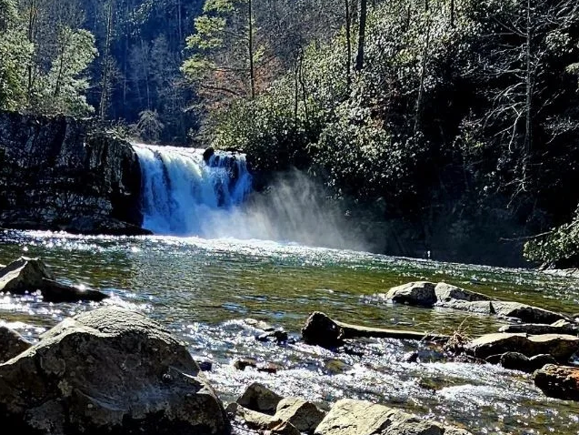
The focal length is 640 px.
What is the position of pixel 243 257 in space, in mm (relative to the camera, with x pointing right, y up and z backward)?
(-1208, -1010, -16328)

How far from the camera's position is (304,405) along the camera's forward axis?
460 centimetres

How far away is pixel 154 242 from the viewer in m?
19.3

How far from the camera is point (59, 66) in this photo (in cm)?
3890

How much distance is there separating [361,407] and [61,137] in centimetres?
2058

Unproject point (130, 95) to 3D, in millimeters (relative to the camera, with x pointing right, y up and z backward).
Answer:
(-16131, 12387, -62742)

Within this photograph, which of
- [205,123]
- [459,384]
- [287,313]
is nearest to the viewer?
[459,384]

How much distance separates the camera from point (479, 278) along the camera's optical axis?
15.0 meters

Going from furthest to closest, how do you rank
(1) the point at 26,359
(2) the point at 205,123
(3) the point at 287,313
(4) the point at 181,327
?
(2) the point at 205,123 → (3) the point at 287,313 → (4) the point at 181,327 → (1) the point at 26,359

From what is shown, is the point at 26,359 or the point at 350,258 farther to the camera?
the point at 350,258

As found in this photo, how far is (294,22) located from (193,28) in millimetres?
31818

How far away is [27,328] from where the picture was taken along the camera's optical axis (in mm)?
6626

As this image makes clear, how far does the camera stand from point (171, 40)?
65.4 meters

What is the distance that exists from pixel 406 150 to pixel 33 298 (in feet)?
52.4

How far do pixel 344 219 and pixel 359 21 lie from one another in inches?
398

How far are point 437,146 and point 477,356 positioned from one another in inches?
625

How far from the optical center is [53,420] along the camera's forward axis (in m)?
3.73

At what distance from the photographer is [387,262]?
18.0m

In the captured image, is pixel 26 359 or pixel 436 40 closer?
pixel 26 359

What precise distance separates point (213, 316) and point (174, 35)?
204ft

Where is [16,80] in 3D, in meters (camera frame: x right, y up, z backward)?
(-11.69, 5.86, -26.18)

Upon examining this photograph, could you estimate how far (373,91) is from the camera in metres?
24.6

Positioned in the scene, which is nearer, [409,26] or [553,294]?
[553,294]
